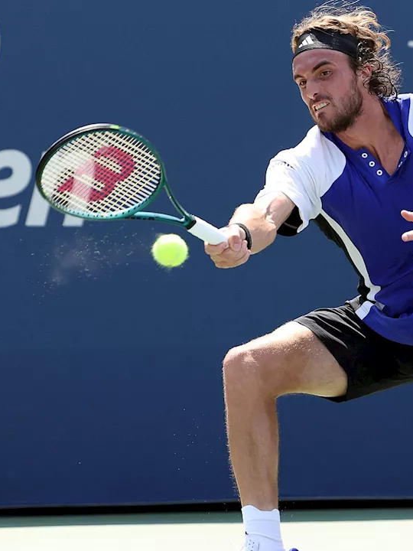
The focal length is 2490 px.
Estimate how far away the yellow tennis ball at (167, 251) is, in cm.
566.0
